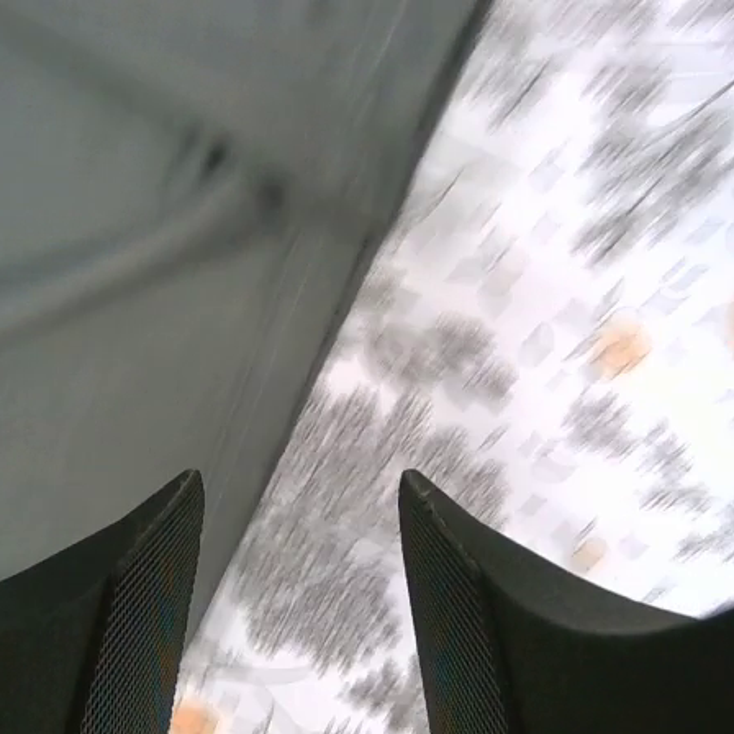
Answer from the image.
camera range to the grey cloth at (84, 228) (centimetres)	20.3
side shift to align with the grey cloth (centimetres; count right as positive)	-6.9
